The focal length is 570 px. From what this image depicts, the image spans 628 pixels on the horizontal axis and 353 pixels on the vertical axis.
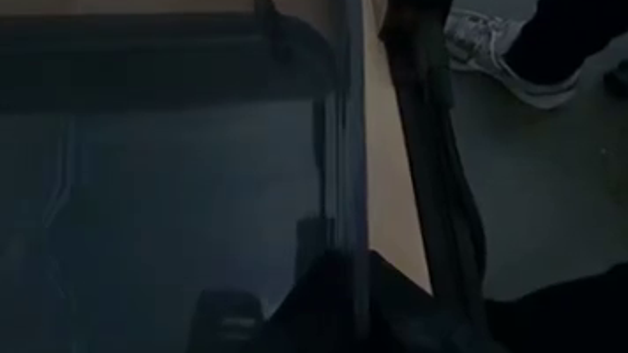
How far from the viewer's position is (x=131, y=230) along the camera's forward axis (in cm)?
23.7

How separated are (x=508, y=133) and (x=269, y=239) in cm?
90.1

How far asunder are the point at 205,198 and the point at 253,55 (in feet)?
0.211

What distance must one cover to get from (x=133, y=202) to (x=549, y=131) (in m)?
0.949

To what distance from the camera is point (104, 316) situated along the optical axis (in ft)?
0.760

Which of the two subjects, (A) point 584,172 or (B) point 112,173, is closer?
(B) point 112,173

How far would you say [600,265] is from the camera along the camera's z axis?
39.00 inches

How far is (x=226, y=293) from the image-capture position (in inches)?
8.98

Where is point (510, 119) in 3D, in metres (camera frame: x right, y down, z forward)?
(0.358, -0.104, 1.049)

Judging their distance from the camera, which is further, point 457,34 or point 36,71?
point 457,34

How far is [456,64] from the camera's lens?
1.073 metres

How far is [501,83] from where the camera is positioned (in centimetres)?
105.3

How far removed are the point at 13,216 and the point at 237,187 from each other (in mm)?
101

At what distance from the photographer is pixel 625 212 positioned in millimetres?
1004

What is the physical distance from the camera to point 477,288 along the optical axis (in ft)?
0.824

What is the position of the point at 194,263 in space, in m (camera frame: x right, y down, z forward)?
(-0.049, 0.036, 0.232)

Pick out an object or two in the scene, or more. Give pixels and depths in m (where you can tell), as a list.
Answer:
- shoe (491, 46): 1.002 m
- wall (346, 214)

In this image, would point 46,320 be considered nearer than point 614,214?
Yes
